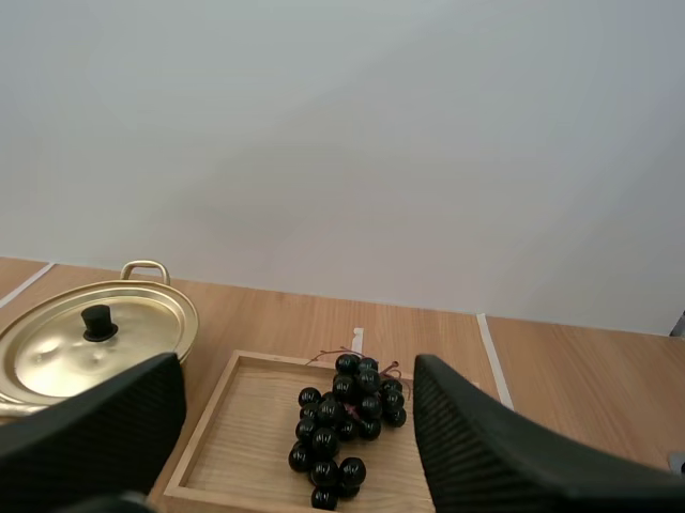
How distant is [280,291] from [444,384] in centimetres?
49.5

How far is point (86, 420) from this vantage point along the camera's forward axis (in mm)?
74

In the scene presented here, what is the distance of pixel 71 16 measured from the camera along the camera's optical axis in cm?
42.3

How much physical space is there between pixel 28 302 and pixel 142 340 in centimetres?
25.6

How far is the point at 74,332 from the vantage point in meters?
0.370

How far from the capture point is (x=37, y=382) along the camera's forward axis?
329 mm

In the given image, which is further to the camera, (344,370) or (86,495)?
(344,370)

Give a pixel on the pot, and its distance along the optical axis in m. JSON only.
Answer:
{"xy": [91, 342], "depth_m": 0.359}

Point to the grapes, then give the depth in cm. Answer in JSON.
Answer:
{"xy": [348, 417], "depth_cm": 34.9}

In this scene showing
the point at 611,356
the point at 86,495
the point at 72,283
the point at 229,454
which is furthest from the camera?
the point at 72,283

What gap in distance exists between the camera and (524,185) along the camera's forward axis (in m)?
0.467

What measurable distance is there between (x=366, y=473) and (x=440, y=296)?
0.268 m

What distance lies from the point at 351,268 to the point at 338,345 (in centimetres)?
10.7

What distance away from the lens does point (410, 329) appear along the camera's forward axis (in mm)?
526

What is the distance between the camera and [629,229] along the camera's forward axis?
0.481 m

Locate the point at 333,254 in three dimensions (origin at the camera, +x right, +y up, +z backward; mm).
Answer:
(-15, 7, -538)

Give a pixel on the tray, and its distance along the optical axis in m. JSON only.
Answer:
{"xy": [241, 444], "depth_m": 0.362}

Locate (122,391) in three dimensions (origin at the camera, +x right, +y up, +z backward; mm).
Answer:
(-46, -27, -86)

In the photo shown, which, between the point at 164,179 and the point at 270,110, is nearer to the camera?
the point at 270,110

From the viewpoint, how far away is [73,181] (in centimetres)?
52.2
